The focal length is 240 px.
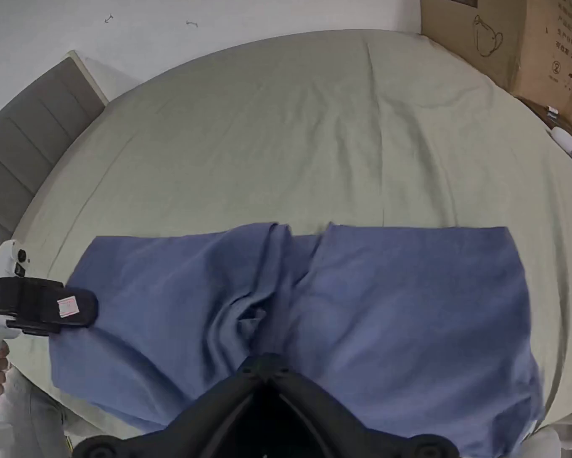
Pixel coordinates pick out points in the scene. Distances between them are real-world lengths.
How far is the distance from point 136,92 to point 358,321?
1.095 metres

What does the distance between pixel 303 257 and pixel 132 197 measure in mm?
277

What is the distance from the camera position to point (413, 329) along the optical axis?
0.134 metres

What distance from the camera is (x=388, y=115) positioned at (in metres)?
0.303

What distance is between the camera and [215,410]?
0.057m

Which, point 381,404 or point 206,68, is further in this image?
point 206,68

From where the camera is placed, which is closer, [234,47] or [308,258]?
[308,258]

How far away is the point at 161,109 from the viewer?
0.501 meters

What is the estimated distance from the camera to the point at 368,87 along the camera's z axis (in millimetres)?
362

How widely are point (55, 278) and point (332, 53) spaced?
0.758m

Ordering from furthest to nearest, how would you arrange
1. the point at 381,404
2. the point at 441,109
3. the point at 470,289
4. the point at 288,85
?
the point at 288,85 → the point at 441,109 → the point at 470,289 → the point at 381,404

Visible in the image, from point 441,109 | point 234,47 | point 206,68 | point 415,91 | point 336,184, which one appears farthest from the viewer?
point 234,47

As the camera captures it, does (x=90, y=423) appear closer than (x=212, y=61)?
Yes

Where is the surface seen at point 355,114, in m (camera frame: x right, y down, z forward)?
(0.101, -0.165, 0.314)

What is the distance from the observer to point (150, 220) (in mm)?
266

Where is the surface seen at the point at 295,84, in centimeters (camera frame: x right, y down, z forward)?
(2.3, -27.6, 40.8)

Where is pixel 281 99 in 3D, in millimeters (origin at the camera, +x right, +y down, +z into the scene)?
(-4, -222, 375)

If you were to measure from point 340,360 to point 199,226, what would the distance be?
18.9cm

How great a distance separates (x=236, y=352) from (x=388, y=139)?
284 millimetres

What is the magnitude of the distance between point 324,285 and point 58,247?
0.447 m

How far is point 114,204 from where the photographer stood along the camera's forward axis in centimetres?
30.8

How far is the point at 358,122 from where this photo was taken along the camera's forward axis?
0.301 metres

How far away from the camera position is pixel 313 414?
0.058 meters
